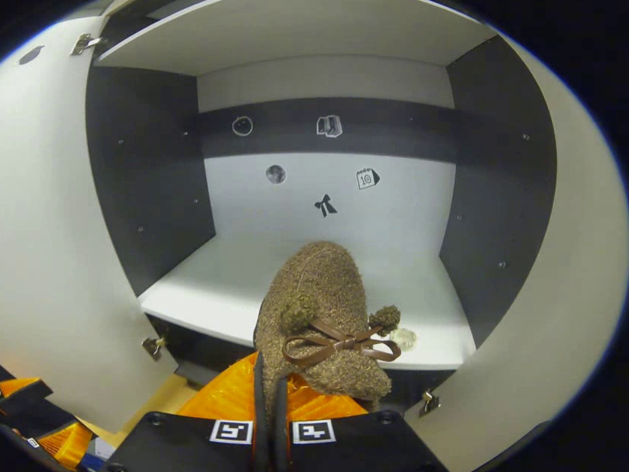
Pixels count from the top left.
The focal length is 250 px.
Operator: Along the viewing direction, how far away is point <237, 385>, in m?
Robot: 0.09 m
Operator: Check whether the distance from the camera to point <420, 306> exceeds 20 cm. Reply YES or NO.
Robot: YES
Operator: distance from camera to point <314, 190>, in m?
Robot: 0.45 m
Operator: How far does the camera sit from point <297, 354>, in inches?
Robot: 4 in
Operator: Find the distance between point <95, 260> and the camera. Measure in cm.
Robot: 20 cm
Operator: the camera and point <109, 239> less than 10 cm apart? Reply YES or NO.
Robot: NO
